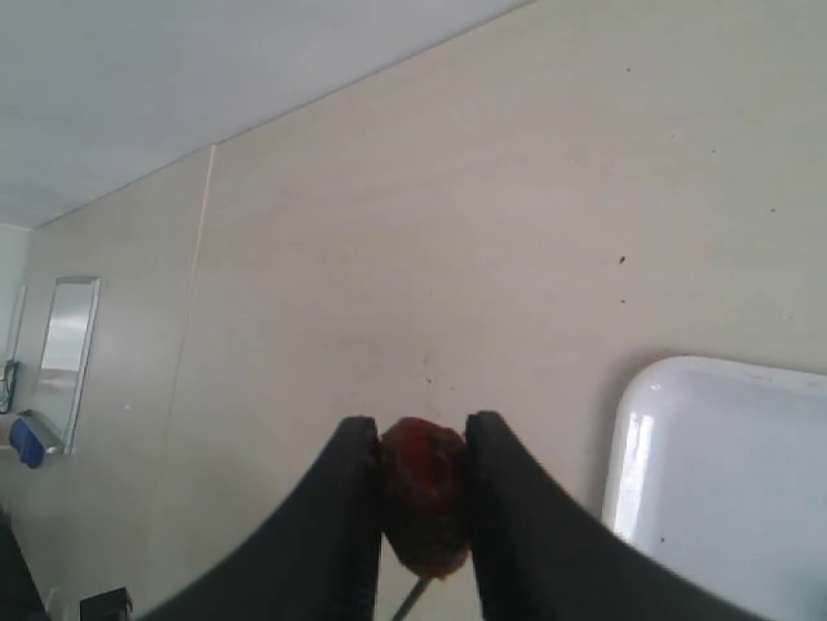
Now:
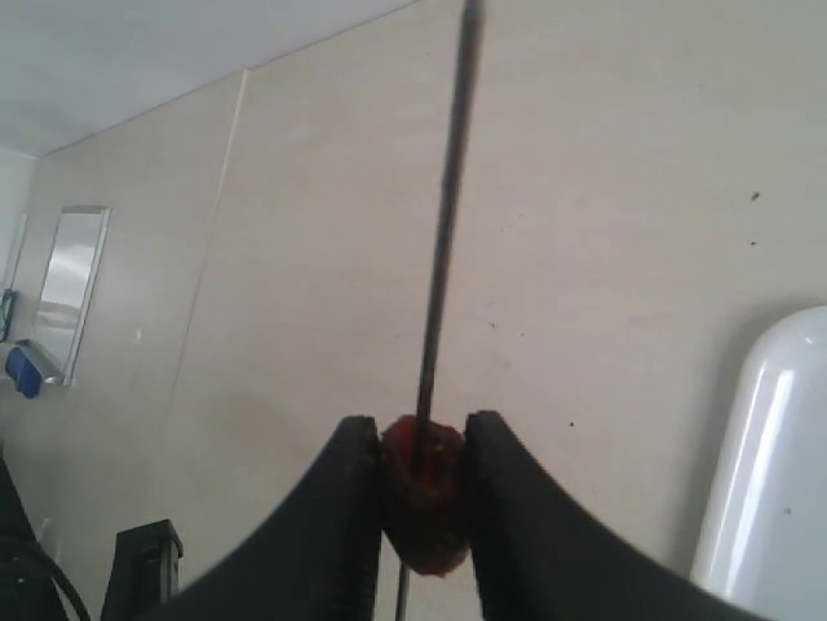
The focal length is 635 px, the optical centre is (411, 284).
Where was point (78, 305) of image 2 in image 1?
[75, 374]
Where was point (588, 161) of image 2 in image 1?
[495, 228]
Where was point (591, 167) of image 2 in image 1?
[497, 234]
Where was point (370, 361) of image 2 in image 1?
[329, 418]
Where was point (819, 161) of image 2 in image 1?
[668, 227]
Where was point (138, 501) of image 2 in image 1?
[135, 564]
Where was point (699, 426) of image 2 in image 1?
[591, 466]
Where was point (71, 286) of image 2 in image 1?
[68, 355]
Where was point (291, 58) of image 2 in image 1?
[251, 135]
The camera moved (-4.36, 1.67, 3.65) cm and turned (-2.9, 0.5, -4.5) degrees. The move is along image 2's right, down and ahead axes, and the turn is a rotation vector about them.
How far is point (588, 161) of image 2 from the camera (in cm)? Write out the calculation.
Same point in image 1: (495, 228)
Lens distortion: small
With the camera's turn undone = (495, 228) rotated by (2.9, -0.5, 4.5) degrees = (495, 202)
Disparity in x = 495 - 588 = -93 px
Pixels from centre = 495 - 411 = 84 px
Depth = (focal length × move right - pixels from centre × move ahead) / disparity = (635 × (-4.36) - 84 × 3.65) / (-93) = (-2768.6 - 306.6) / (-93) = -3075.2 / (-93) = 33.1 cm
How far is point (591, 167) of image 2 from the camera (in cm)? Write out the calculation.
Same point in image 1: (497, 234)
Lens distortion: small
With the camera's turn undone = (497, 234) rotated by (2.9, -0.5, 4.5) degrees = (497, 208)
Disparity in x = 497 - 591 = -94 px
Pixels from centre = 497 - 411 = 86 px
Depth = (focal length × move right - pixels from centre × move ahead) / disparity = (635 × (-4.36) - 86 × 3.65) / (-94) = (-2768.6 - 313.9) / (-94) = -3082.5 / (-94) = 32.8 cm
